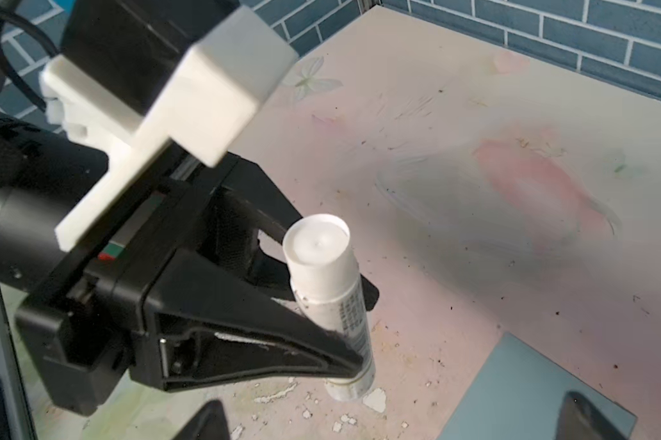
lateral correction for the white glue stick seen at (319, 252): Left.
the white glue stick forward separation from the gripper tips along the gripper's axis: 2.3 inches.
